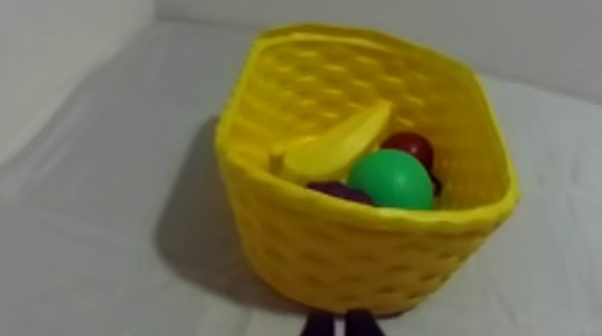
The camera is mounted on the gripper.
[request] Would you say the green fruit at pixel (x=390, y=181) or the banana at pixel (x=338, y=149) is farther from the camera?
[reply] The banana
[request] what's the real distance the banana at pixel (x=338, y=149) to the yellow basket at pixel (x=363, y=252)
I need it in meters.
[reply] ~0.145 meters
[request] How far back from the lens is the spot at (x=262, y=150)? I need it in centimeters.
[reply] ~41.1 centimeters
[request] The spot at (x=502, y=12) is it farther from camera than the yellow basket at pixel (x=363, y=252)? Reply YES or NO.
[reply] YES
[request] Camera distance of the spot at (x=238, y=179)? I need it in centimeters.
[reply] ~28.9 centimeters
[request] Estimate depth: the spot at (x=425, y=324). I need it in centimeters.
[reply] ~31.8 centimeters
